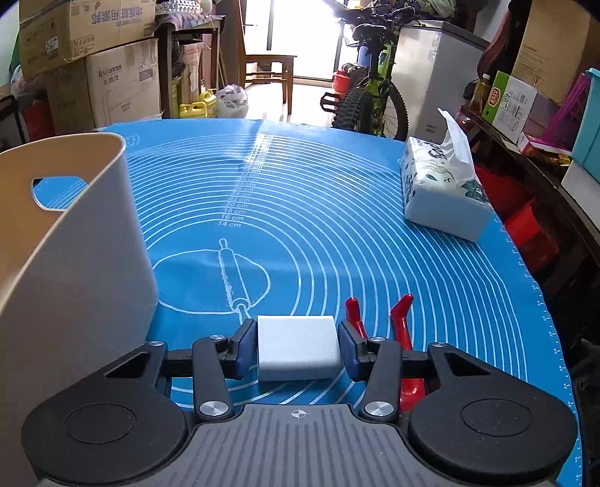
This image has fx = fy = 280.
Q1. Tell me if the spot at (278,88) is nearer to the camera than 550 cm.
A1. yes

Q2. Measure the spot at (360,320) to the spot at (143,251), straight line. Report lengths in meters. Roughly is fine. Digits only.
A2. 0.14

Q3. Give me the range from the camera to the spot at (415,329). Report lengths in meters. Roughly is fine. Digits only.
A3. 0.19

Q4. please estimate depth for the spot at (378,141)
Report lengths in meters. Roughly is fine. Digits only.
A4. 0.42

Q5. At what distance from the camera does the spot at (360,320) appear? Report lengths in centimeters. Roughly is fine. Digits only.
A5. 18

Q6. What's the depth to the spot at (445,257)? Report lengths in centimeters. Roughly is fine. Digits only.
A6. 25

